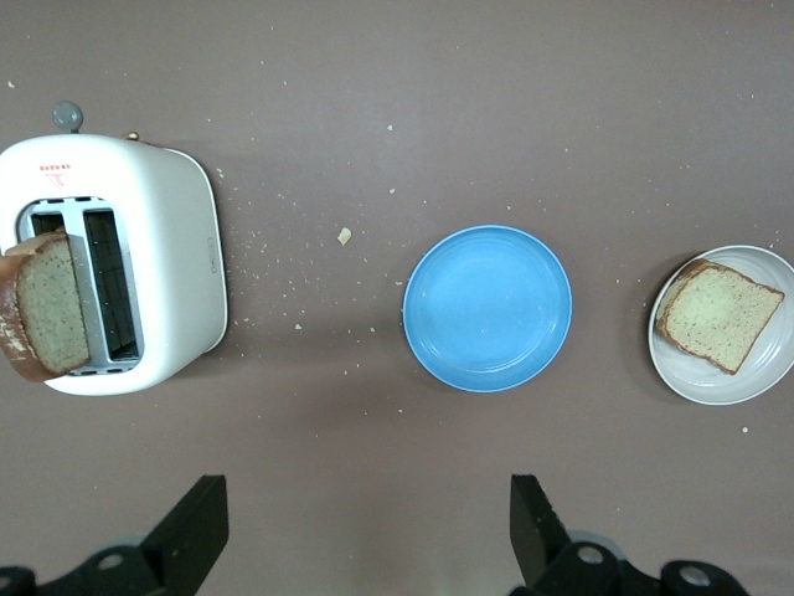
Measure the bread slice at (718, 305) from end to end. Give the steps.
True size: about 10.8 cm
Edges: (694, 354), (736, 271)
Apparent size = sqrt((736 - 694)^2 + (354 - 271)^2) = 93 px
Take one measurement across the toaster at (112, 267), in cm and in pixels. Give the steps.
True size: about 21.7 cm
Edges: (96, 134), (128, 391)
Apparent size = sqrt((128 - 96)^2 + (391 - 134)^2) = 259 px
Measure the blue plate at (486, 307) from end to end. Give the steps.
True size: about 19.9 cm
Edges: (403, 309), (571, 309)
Apparent size = 571 - 403 = 168 px
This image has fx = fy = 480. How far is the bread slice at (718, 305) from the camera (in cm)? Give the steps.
Depth = focal length * true size / apparent size = 480 * 10.8 / 93 = 55.7 cm
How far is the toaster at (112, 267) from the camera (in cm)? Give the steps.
Depth = focal length * true size / apparent size = 480 * 21.7 / 259 = 40.2 cm
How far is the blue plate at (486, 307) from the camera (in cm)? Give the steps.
Depth = focal length * true size / apparent size = 480 * 19.9 / 168 = 56.9 cm
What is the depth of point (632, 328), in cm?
59.8
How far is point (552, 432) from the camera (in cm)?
61.9
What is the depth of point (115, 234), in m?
0.44
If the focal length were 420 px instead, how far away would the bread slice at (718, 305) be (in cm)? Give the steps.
Depth = focal length * true size / apparent size = 420 * 10.8 / 93 = 48.8 cm
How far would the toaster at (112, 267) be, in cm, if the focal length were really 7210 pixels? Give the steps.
Depth = focal length * true size / apparent size = 7210 * 21.7 / 259 = 604.1 cm
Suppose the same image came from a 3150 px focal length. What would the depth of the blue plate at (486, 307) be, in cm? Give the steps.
Depth = focal length * true size / apparent size = 3150 * 19.9 / 168 = 373.1 cm
